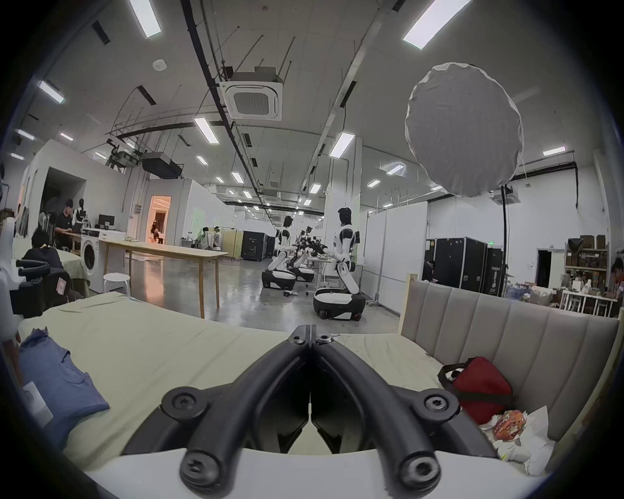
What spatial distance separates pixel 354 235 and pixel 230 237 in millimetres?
6639

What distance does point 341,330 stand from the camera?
6.739 feet

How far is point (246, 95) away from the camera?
7.155 ft

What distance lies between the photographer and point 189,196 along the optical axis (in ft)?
19.222

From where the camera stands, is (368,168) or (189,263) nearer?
(189,263)

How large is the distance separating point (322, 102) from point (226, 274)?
559.7 centimetres

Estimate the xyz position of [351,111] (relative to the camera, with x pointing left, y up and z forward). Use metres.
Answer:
(-1.181, 4.151, 4.468)

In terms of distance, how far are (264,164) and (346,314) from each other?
855.9 cm

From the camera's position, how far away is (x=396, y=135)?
5.200 metres

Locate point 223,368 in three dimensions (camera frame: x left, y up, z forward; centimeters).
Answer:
(31.4, -42.3, 51.6)

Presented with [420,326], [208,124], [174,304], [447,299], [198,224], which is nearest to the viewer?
[447,299]

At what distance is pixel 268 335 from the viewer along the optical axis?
0.869 m

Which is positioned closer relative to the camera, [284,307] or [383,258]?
[284,307]

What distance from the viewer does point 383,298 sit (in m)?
3.027

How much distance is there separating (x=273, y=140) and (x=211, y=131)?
11.800ft

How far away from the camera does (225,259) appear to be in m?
7.233

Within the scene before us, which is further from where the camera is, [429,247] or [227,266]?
[227,266]

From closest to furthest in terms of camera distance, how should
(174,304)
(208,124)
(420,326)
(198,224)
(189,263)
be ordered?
(420,326), (174,304), (208,124), (189,263), (198,224)

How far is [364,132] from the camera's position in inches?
213.79

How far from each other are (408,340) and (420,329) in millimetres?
112

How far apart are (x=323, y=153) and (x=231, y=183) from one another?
450.0 centimetres

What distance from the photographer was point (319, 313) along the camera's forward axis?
241.6 centimetres

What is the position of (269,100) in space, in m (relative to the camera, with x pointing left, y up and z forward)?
(0.713, 2.481, 2.349)
